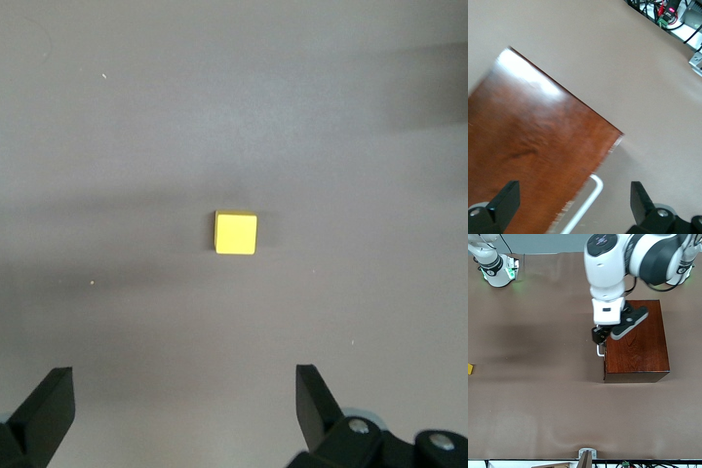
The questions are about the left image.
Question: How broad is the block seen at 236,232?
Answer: about 5.4 cm

